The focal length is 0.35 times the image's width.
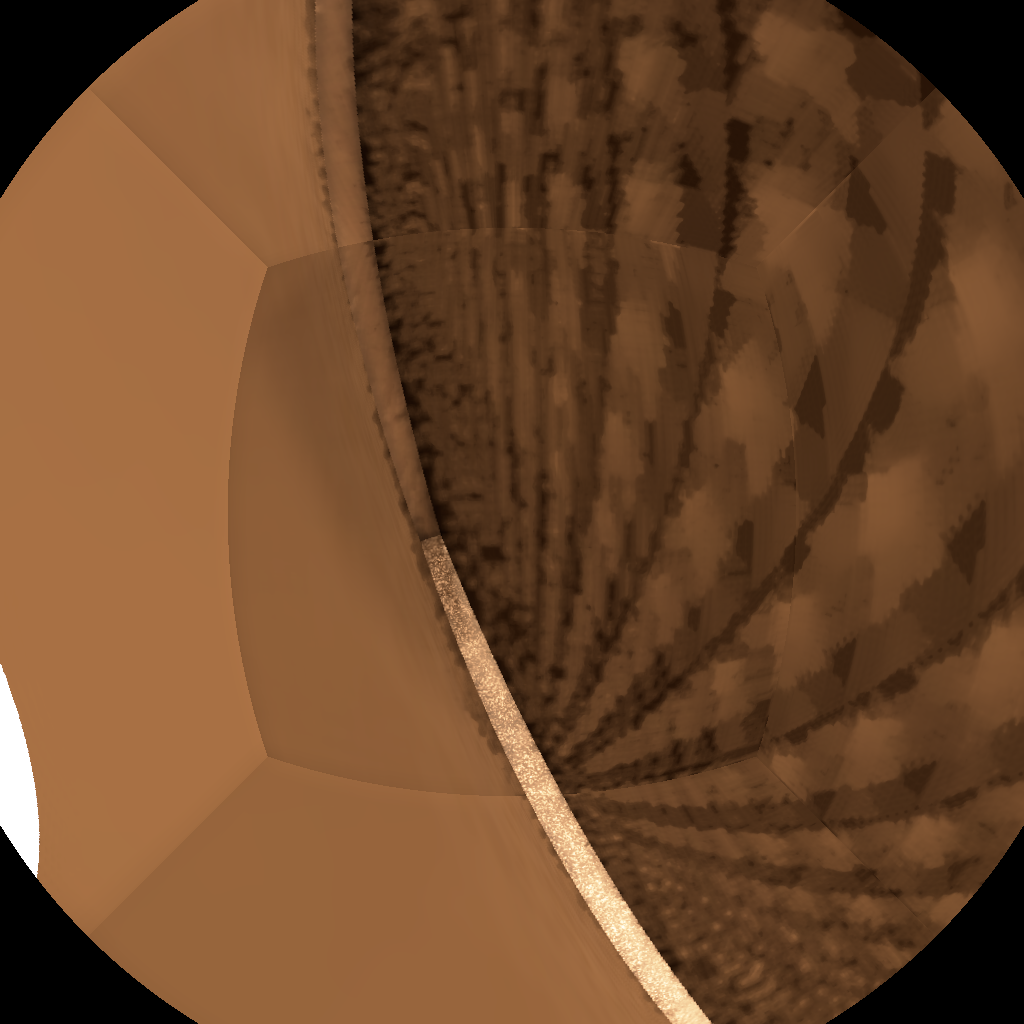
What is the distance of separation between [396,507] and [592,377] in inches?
13.04

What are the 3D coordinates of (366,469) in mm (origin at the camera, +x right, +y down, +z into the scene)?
(-82, -24, 192)

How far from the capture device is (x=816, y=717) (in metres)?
0.07

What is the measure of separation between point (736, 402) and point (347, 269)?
109.0 centimetres

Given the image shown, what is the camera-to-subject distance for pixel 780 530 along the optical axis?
0.08m

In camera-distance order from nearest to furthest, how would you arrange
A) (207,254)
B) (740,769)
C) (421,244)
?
1. (207,254)
2. (740,769)
3. (421,244)

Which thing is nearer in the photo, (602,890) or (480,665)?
(602,890)

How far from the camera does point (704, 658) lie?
0.12 m

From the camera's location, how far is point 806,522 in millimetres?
67

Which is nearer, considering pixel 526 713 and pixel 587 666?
pixel 587 666

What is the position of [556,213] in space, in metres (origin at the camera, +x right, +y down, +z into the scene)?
(0.018, -0.118, 0.108)

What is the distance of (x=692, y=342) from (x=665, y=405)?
0.96 inches

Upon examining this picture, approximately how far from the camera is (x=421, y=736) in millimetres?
74

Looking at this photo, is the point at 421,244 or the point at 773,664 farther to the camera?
the point at 421,244

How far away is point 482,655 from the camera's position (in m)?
1.22

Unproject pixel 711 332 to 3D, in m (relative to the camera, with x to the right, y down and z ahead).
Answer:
(0.052, -0.046, 0.076)

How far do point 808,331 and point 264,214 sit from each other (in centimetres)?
12.7

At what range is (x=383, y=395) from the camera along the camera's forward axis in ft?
3.60

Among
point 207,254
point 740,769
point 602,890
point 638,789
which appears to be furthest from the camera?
point 602,890

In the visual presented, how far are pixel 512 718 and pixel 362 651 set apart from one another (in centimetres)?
119.2

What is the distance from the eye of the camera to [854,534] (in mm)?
54

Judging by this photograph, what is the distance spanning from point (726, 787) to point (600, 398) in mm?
192

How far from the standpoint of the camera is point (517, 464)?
0.26 meters
